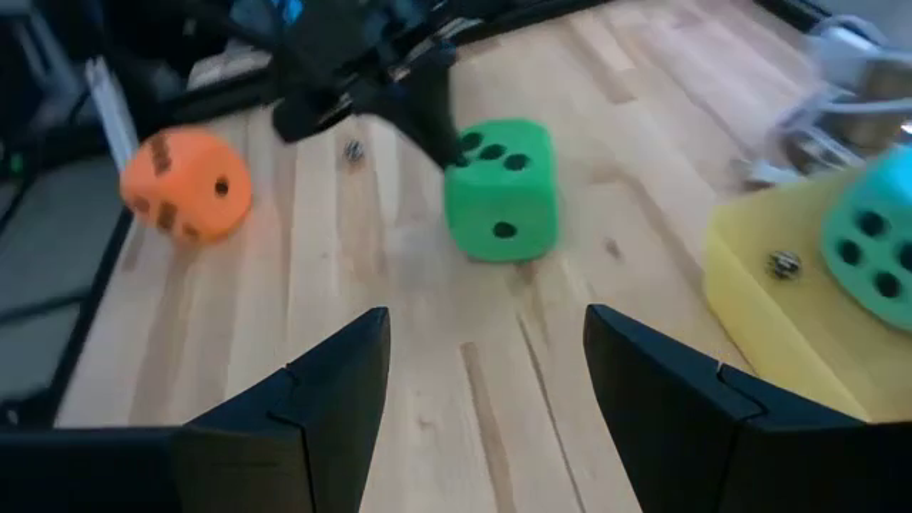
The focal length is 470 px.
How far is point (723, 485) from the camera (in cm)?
6.2
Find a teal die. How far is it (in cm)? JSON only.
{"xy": [865, 242], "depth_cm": 26.0}
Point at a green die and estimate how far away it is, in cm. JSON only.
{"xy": [499, 190], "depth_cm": 30.2}
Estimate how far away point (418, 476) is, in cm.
27.7
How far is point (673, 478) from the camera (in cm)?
7.3
